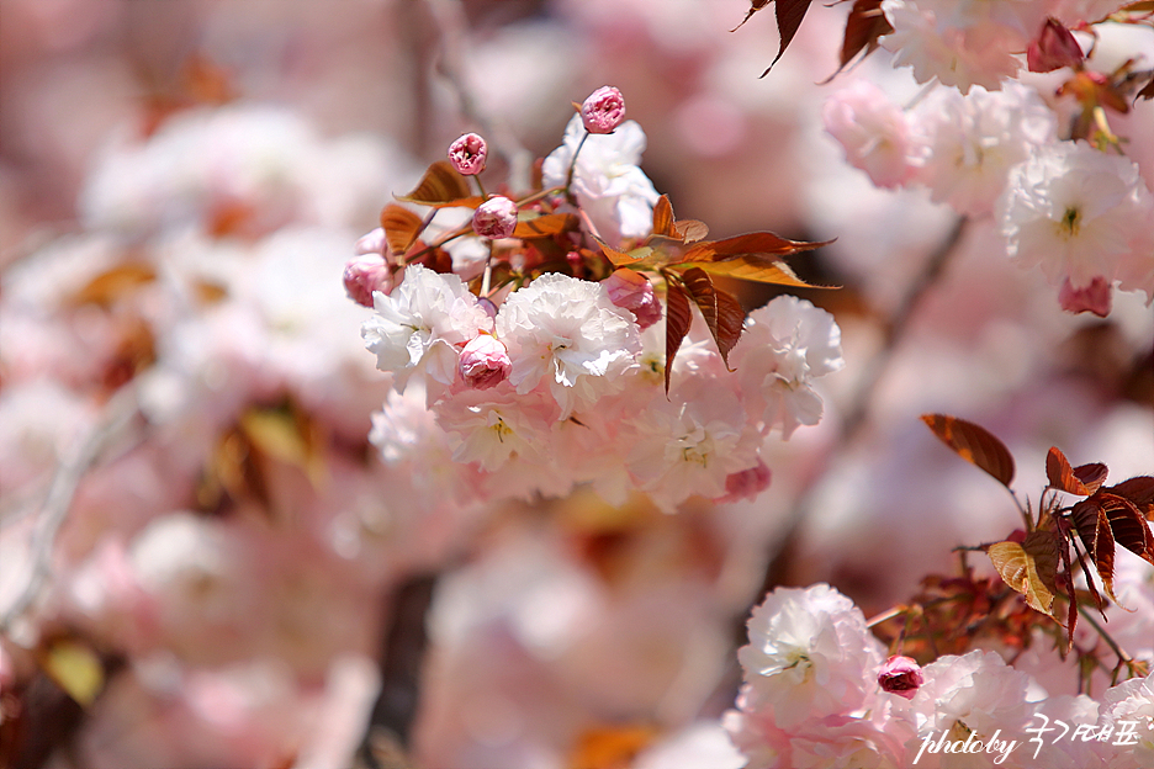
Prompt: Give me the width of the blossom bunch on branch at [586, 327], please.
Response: 16.3 cm.

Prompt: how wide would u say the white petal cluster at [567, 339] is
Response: 4.3 cm.

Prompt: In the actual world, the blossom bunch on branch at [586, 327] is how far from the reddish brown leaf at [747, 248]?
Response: 6.6 cm.

